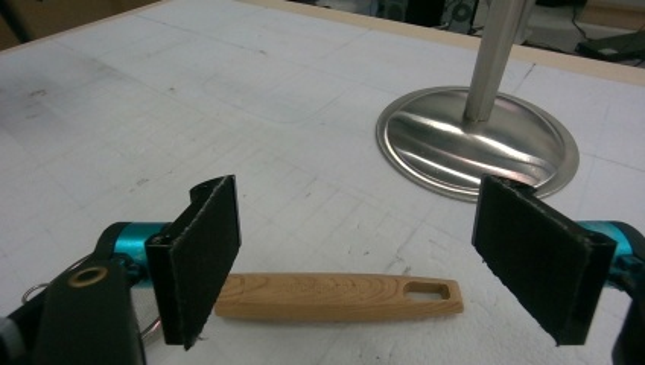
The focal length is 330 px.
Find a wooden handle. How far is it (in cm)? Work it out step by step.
Position in the image: (288, 297)
Edge pixels: (339, 274), (339, 320)
Size in the image = 320 - 274 = 46 px
Real size ≈ 2.1 cm
Distance = focal length · real size / size in the image = 330 · 2.1 / 46 = 15.1 cm
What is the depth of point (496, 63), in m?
0.216
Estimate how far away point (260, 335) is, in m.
0.159
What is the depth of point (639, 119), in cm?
25.5
